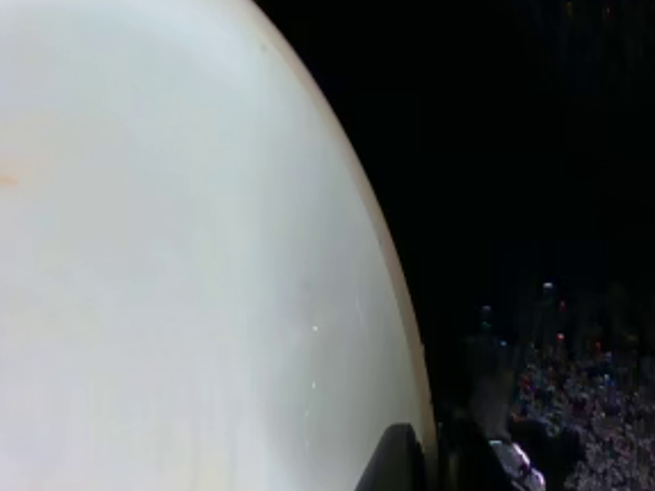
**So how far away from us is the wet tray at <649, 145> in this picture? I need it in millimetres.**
~137 mm.

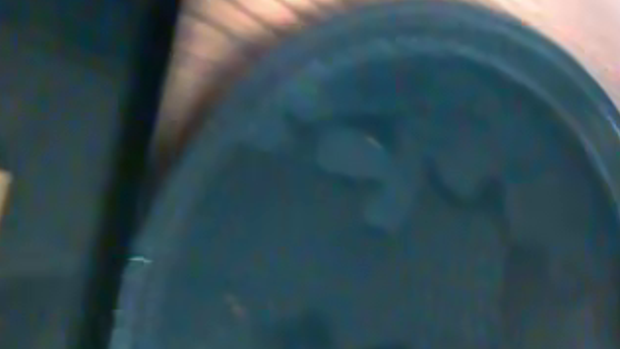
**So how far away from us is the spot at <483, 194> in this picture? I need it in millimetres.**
~361 mm.

